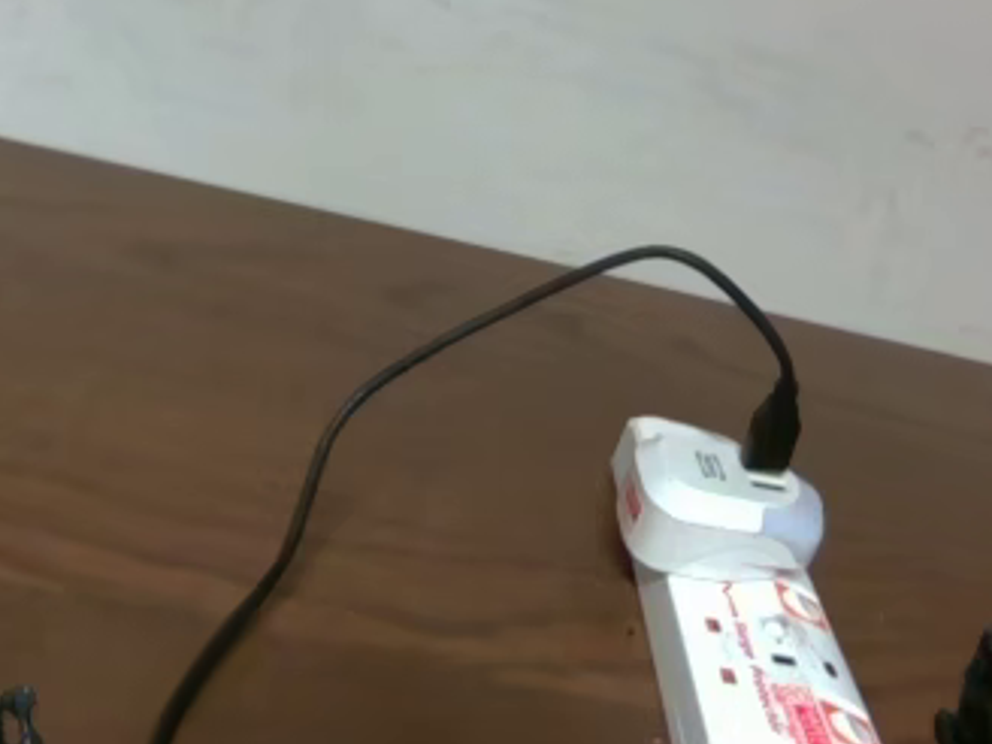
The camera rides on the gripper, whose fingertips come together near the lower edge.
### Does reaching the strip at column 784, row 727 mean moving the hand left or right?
Right.

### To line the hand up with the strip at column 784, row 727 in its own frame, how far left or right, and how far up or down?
You'd move 10.4 centimetres to the right and 15.1 centimetres down.

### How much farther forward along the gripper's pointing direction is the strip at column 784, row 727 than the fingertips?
I'd say 15.7 centimetres.

